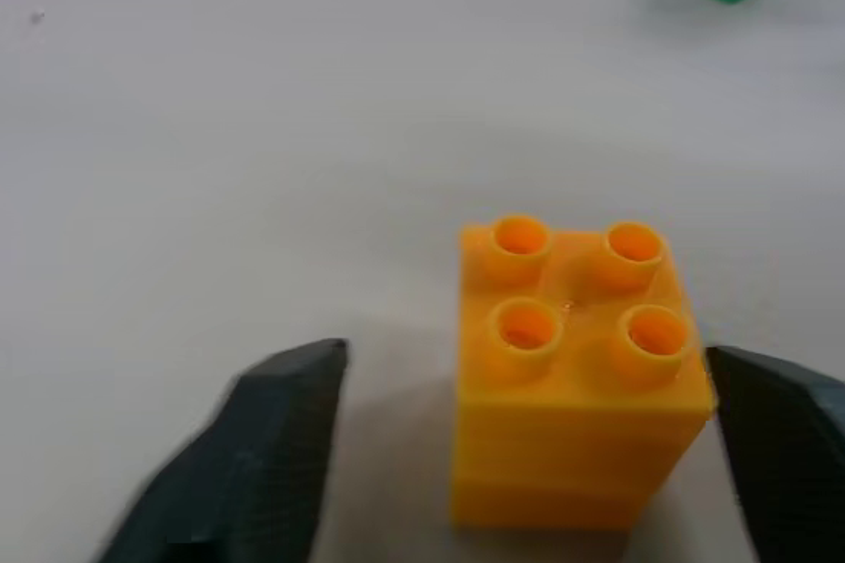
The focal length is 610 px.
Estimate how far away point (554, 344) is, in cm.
7.6
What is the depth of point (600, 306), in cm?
8.6
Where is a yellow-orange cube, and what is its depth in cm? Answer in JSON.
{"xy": [577, 378], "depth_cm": 7.9}
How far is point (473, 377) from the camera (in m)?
0.077
